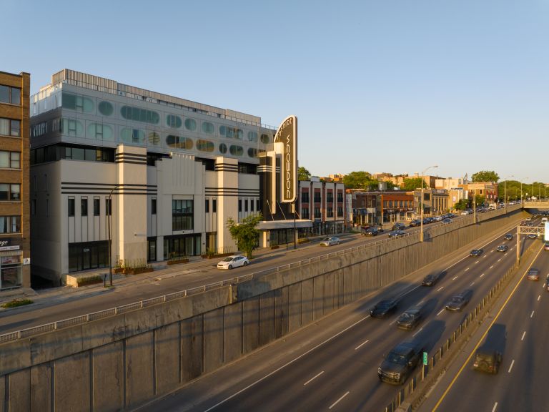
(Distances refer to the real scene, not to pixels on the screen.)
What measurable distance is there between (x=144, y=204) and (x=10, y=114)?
17011mm

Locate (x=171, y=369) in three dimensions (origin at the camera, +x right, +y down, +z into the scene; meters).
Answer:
(-6.41, 10.21, 23.52)

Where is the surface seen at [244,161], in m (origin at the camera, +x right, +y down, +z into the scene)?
(-5.27, -7.75, 65.25)

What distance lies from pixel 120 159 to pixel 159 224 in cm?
1016

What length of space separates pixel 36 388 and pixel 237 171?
45802 millimetres

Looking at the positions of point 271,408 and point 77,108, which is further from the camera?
point 77,108

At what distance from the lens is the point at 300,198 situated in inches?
2963

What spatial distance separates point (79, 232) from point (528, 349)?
45450mm

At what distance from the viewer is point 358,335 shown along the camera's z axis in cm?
3247

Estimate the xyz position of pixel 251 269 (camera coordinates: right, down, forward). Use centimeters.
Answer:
(-271, 762, 4531)

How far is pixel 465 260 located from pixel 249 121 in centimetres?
4815

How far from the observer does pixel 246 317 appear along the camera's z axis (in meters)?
29.2

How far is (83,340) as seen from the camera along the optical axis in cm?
1923

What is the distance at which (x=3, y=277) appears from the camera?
36.4 m

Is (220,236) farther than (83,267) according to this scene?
Yes

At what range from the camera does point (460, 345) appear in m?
28.8

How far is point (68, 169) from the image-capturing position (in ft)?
140

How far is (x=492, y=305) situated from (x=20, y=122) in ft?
171

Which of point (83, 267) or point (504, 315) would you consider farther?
point (83, 267)

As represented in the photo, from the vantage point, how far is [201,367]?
25438mm

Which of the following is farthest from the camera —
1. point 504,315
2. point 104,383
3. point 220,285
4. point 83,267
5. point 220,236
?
point 220,236

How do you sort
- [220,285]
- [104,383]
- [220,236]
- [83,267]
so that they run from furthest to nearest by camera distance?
[220,236], [83,267], [220,285], [104,383]

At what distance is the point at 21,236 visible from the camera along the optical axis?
3747 centimetres
